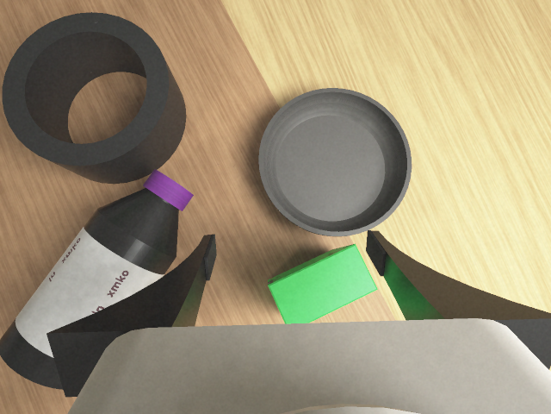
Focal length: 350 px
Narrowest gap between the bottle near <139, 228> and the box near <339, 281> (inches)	2.4
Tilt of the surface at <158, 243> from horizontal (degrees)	56
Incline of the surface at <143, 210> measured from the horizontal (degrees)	31
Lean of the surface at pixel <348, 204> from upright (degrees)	90
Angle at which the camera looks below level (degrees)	80
